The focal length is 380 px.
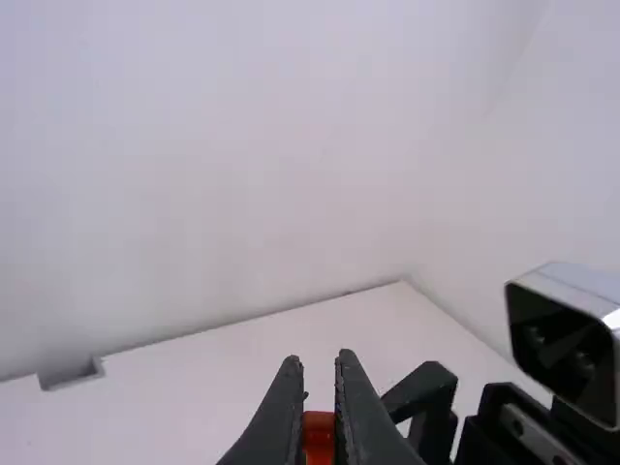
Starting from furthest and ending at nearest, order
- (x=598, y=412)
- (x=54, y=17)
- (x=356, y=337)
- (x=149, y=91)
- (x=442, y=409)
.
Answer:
(x=356, y=337), (x=149, y=91), (x=54, y=17), (x=442, y=409), (x=598, y=412)

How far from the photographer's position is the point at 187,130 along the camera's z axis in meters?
0.432

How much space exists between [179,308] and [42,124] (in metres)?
0.312

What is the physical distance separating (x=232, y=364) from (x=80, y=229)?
0.285 m

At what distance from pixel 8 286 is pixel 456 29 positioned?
0.743 meters

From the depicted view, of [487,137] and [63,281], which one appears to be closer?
[63,281]

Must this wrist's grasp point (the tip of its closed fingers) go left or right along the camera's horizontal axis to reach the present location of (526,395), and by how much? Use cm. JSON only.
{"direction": "right", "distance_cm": 9.3}

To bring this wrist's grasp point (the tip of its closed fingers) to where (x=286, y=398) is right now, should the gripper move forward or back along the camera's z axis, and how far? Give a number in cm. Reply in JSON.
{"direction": "back", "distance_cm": 2.6}

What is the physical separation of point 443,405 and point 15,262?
428 mm

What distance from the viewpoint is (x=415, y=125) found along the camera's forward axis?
0.720m

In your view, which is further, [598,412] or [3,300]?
[3,300]

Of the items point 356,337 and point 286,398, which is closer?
point 286,398

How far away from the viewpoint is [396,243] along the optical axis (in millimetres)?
926

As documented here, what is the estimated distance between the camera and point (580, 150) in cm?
75.9

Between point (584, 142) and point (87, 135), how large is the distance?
0.860m

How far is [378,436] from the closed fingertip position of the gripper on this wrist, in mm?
38

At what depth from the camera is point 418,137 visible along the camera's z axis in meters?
0.745

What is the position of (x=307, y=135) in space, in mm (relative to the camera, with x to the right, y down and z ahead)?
(-16, -148, 554)

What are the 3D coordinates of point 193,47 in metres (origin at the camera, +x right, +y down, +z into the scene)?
(-0.130, -0.196, 0.390)

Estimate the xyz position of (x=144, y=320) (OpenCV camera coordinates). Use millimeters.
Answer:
(-246, 119, 534)

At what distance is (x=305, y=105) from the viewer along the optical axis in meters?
0.522

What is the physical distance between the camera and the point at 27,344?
43.7 centimetres

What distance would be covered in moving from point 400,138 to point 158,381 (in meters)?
0.566

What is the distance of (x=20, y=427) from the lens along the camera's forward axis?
0.387 meters

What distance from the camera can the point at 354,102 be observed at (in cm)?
58.0

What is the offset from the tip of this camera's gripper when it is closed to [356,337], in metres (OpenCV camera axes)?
(0.073, 0.164, 0.645)

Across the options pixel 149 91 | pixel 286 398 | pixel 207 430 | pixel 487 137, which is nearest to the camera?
pixel 286 398
